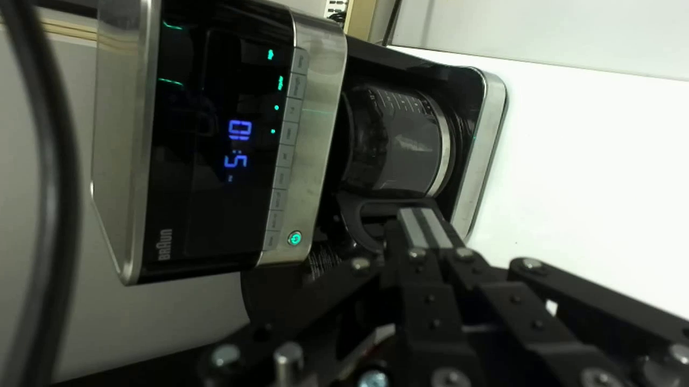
Is pixel 562,304 farther from the camera than the round power button located at 295,237, or is it the other way around?
The round power button located at 295,237 is the more distant one.
i need the depth for pixel 202,69
Roughly is fine.
Its depth is about 23 centimetres.
i need the depth for pixel 20,178
Roughly is fine.
It's roughly 48 centimetres from the lens.
what depth is pixel 181,202 at
Roughly is fine.
About 25 centimetres from the camera.
How far apart, point to point, are the round power button located at 295,237 and pixel 20,178? Roughly is fine.
Straight line: 40 centimetres.
how far apart pixel 202,69 and pixel 656,339
Roughly is fine.
Straight line: 24 centimetres.
Guess how far pixel 24,138 is from the lens. Roughly is fine.
It's about 47 centimetres away.
